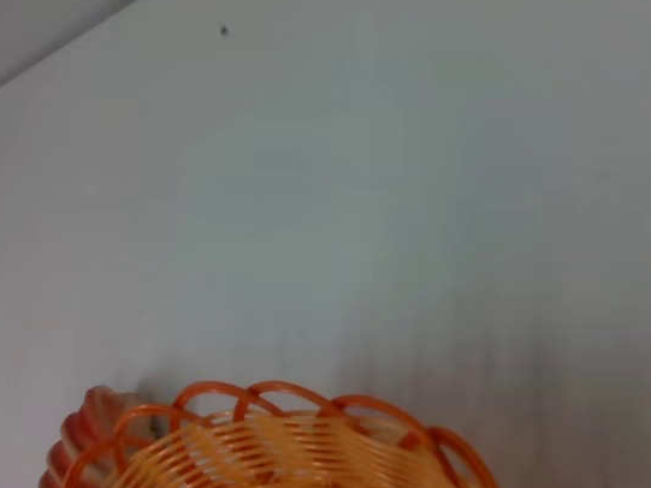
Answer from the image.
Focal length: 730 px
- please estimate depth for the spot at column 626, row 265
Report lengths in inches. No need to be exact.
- approximately 9 in
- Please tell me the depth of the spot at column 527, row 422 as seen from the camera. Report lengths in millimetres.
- approximately 233 mm
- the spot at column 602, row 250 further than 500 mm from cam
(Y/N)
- N
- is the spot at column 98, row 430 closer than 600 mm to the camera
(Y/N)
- Y
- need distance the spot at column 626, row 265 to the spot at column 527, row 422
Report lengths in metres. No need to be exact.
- approximately 0.06 m
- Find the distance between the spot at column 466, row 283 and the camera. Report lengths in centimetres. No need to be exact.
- approximately 26 cm
